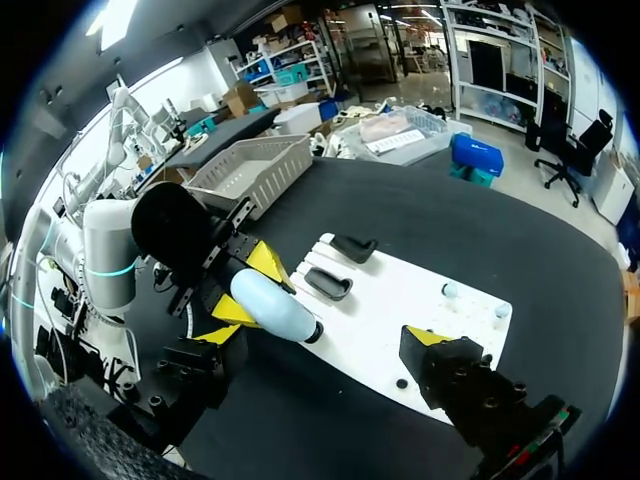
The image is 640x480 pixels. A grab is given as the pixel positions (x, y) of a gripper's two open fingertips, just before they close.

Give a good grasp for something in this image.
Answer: [[325, 312], [329, 266]]

